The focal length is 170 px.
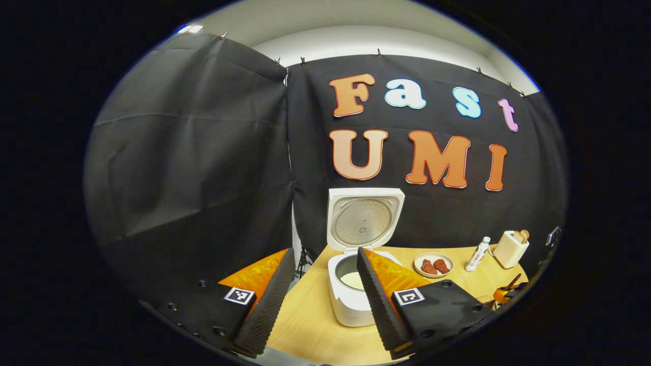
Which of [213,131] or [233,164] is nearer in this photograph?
[213,131]

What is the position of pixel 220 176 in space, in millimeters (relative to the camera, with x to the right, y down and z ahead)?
(-421, -42, 545)

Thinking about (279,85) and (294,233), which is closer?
(279,85)

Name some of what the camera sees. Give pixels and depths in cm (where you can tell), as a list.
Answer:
- white rice cooker (356, 300): 27.7 cm
- inner pot (352, 278)

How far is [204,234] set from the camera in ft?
1.533

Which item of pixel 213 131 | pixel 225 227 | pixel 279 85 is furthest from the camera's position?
pixel 279 85

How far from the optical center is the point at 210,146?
48.7 centimetres

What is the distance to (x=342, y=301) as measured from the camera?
27.0cm

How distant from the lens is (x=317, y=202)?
40.27 inches

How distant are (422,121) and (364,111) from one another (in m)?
0.317

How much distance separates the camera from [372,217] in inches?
18.24

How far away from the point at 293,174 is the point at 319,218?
0.367m

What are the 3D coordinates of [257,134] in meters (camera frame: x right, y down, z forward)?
(-0.343, -0.285, 0.712)

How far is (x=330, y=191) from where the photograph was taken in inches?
16.89

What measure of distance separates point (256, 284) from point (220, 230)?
624 millimetres

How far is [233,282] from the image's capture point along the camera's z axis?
0.252 ft

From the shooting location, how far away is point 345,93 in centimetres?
80.0

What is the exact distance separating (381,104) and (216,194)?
3.025ft
